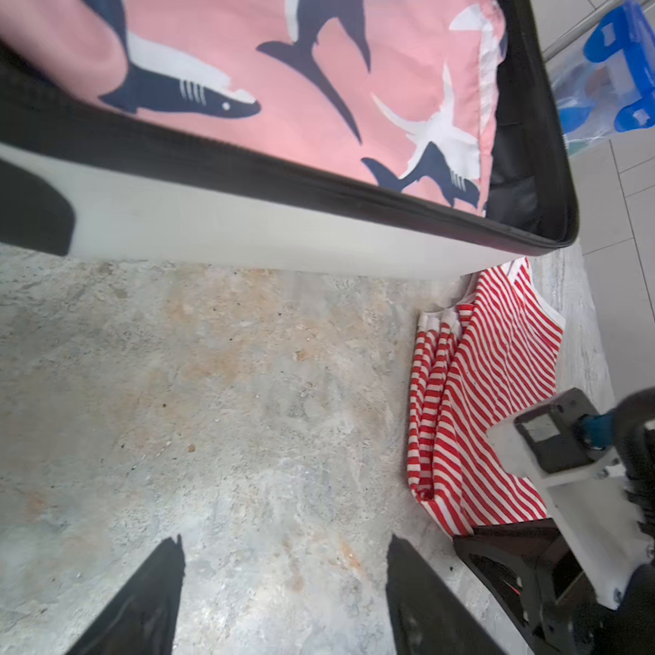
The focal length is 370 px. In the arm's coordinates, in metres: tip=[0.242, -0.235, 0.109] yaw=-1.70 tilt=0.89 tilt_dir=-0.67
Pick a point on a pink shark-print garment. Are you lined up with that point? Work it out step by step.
Pink shark-print garment: pixel (355, 89)
Going straight down, the gripper lands at: (169, 511)
Gap right in the image ≈ 0.057 m
Gap up in the image ≈ 0.194 m
Image right, in the arm's axes = (cos(yaw), sin(yaw)) = (cos(-1.70), sin(-1.70)) = (-0.129, -0.992)
Image up, in the arm's axes = (-sin(yaw), cos(yaw)) = (0.992, -0.129)
Move = gap right × image right + gap up × image up = 0.057 × (-0.129, -0.992) + 0.194 × (0.992, -0.129) = (0.185, -0.082) m
Target = tip + move = (0.242, -0.235) + (0.185, -0.082) = (0.427, -0.317) m
Length of the move = √(0.185² + (-0.082)²) = 0.202 m
Lined up (within 0.02 m)? 0.202 ≥ 0.02, so no
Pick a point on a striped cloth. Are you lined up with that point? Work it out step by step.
Striped cloth: pixel (486, 344)
Going straight down, the gripper lands at: (169, 511)
Gap right in the image ≈ 0.274 m
Gap up in the image ≈ 0.112 m
Image right, in the arm's axes = (cos(yaw), sin(yaw)) = (cos(-1.70), sin(-1.70)) = (-0.129, -0.992)
Image up, in the arm's axes = (-sin(yaw), cos(yaw)) = (0.992, -0.129)
Move = gap right × image right + gap up × image up = 0.274 × (-0.129, -0.992) + 0.112 × (0.992, -0.129) = (0.076, -0.286) m
Target = tip + move = (0.242, -0.235) + (0.076, -0.286) = (0.318, -0.521) m
Length of the move = √(0.076² + (-0.286)²) = 0.296 m
Lined up (within 0.02 m)? 0.296 ≥ 0.02, so no
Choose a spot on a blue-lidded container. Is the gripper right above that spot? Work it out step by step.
Blue-lidded container: pixel (613, 94)
Going straight down, the gripper lands at: (169, 511)
Gap right in the image ≈ 0.276 m
Gap up in the image ≈ 0.270 m
Image right, in the arm's axes = (cos(yaw), sin(yaw)) = (cos(-1.70), sin(-1.70)) = (-0.129, -0.992)
Image up, in the arm's axes = (-sin(yaw), cos(yaw)) = (0.992, -0.129)
Move = gap right × image right + gap up × image up = 0.276 × (-0.129, -0.992) + 0.270 × (0.992, -0.129) = (0.232, -0.309) m
Target = tip + move = (0.242, -0.235) + (0.232, -0.309) = (0.474, -0.544) m
Length of the move = √(0.232² + (-0.309)²) = 0.386 m
Lined up (within 0.02 m)? 0.386 ≥ 0.02, so no
